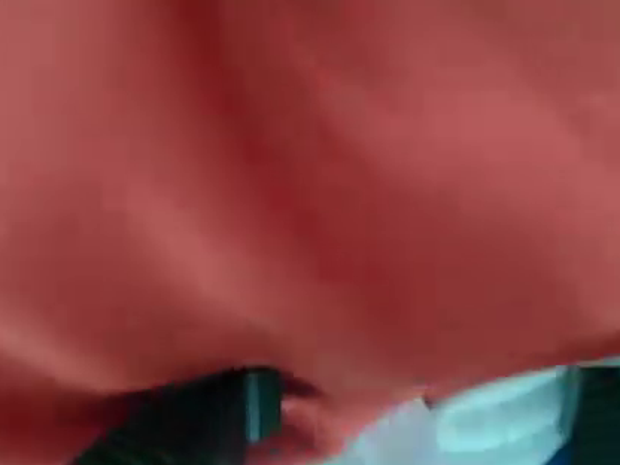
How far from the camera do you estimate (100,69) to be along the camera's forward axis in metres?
0.099

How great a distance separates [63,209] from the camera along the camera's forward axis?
0.108 meters

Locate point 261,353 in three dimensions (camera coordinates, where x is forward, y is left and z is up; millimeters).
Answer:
(126, 9, -23)

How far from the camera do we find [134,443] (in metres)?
0.099

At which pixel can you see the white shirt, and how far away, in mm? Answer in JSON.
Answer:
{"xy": [467, 449], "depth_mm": 145}

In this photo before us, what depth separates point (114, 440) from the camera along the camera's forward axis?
0.327ft

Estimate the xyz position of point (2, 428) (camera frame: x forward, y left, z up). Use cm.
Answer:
(12.9, 5.9, -3.7)

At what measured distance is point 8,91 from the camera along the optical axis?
0.325 ft

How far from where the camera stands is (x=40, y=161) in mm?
104

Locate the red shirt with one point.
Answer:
[362,100]

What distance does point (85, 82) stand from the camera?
0.100 metres

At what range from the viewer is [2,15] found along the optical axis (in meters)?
0.095

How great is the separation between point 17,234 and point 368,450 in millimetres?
86
